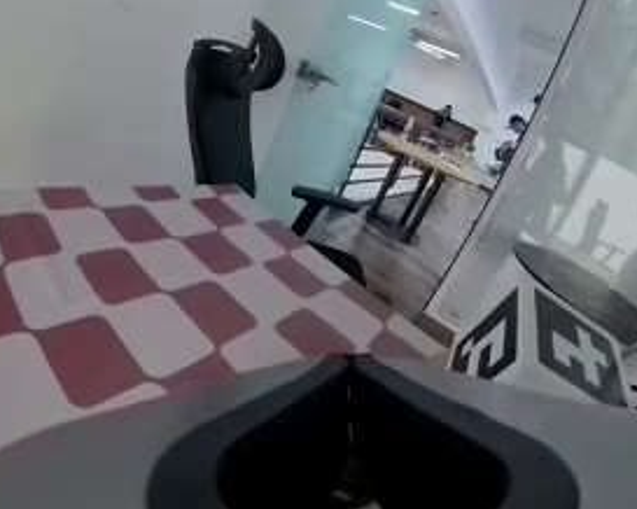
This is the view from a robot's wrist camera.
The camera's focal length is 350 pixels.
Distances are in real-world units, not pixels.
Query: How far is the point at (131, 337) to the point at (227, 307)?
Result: roughly 0.11 m
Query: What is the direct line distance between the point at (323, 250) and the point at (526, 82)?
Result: roughly 1.89 m
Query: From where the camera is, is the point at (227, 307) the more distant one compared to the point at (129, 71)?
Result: no
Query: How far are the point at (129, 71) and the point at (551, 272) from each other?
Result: roughly 1.67 m
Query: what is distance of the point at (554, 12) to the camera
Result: roughly 1.55 m
